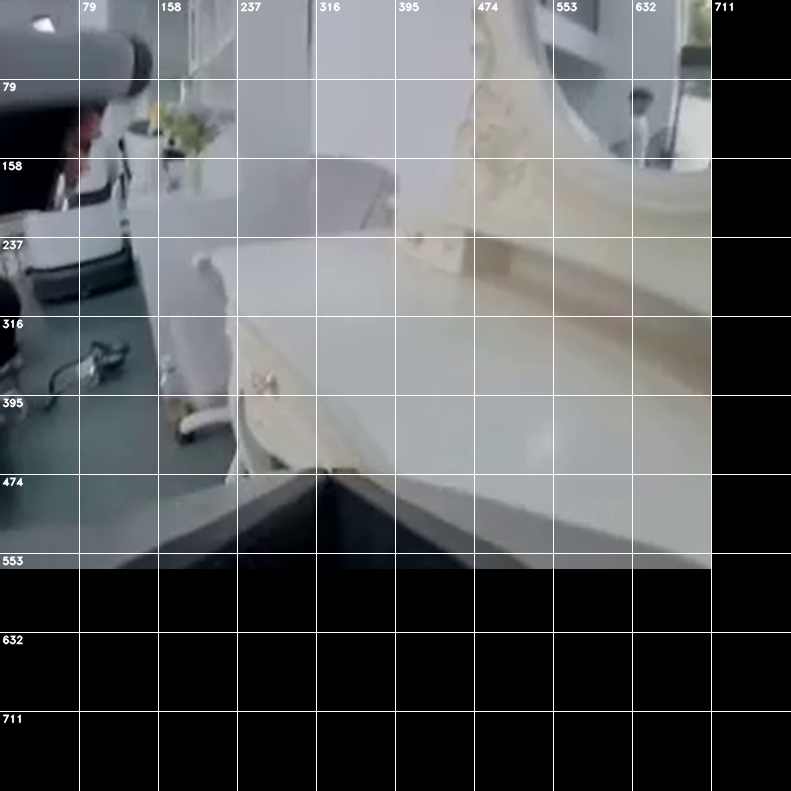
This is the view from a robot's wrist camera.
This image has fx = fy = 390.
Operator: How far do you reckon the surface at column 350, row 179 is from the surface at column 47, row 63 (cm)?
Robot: 97.5
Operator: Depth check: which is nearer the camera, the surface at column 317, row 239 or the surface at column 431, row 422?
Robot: surface at column 431, row 422
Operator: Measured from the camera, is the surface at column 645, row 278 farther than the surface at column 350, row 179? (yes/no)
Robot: No
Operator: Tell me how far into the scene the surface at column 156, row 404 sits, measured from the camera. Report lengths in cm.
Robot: 127.2
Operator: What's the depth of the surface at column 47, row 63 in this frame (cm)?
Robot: 9.3
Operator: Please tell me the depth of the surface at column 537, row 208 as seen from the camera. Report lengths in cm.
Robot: 56.6
